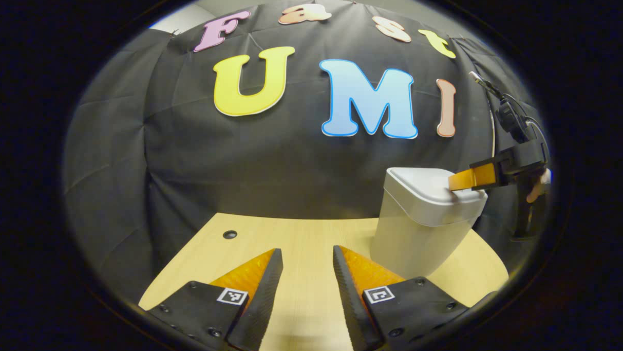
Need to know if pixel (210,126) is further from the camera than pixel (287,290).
Yep.
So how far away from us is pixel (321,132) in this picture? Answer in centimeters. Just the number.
55.8
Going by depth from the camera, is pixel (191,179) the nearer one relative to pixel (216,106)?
Nope.
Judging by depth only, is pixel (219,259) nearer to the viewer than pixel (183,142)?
Yep.
